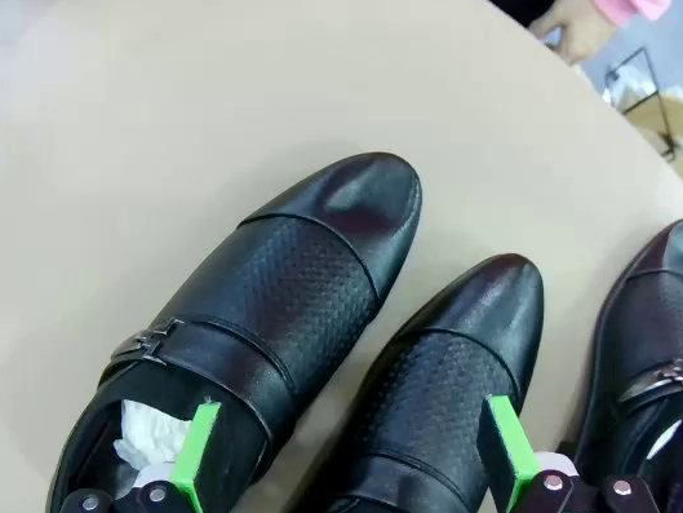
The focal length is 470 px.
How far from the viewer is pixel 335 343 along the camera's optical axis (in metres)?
0.21

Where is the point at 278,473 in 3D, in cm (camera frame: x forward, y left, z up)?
(24.1, 3.6, -12.1)

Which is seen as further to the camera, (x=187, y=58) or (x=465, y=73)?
(x=465, y=73)

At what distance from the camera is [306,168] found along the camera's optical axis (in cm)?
27.8

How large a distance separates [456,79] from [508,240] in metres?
0.12

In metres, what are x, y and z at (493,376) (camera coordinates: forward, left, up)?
(0.220, -0.076, -0.060)

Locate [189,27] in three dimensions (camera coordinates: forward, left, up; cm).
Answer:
(28.6, 10.5, 15.9)

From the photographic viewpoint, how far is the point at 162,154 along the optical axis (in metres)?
0.27

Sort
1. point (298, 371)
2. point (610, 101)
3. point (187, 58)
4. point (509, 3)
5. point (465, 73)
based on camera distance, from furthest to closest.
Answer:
point (610, 101) > point (509, 3) > point (465, 73) > point (187, 58) > point (298, 371)

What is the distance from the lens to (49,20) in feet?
0.90

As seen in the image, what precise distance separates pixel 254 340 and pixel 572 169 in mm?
256

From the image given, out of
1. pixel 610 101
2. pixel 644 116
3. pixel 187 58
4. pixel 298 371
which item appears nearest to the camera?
pixel 298 371

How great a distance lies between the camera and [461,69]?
12.18 inches

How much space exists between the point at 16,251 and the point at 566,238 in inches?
14.15

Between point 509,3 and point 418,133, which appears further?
point 509,3

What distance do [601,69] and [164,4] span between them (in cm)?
164.3

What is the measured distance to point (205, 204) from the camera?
0.869 feet

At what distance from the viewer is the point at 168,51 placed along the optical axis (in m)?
0.28

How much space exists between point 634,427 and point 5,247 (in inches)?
15.05

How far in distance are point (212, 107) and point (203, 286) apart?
13.1 cm

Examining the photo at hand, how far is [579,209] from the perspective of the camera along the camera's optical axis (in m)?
0.30

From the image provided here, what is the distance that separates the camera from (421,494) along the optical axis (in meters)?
0.17

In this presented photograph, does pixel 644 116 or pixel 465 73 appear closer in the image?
pixel 465 73
